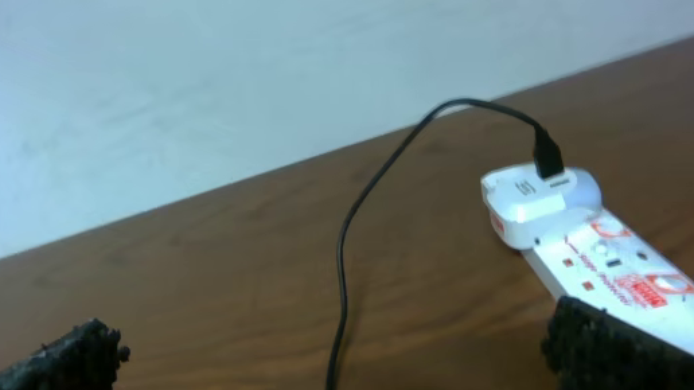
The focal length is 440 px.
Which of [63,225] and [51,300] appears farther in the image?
[63,225]

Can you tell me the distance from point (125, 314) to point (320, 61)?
36.7 cm

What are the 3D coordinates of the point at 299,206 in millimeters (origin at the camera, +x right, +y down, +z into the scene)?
(-56, 13, 504)

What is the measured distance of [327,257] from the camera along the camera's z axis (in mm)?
410

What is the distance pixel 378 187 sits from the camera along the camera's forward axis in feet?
1.595

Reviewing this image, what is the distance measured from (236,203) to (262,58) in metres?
0.187

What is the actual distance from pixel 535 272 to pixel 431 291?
75 mm

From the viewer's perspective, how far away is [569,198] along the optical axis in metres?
0.297

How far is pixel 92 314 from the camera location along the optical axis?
448 millimetres

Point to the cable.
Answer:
(340, 261)

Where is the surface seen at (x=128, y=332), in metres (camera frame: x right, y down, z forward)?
(-0.210, 0.132, 0.403)

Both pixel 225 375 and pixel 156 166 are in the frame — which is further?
pixel 156 166

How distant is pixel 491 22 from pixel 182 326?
0.488 meters

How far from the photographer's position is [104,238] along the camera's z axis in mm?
592

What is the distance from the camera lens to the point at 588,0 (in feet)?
1.769

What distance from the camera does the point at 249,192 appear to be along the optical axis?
574 millimetres

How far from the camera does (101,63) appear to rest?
1.699 feet

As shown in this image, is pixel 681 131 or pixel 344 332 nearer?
pixel 344 332

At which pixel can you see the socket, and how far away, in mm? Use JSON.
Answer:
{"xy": [622, 272], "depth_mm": 274}
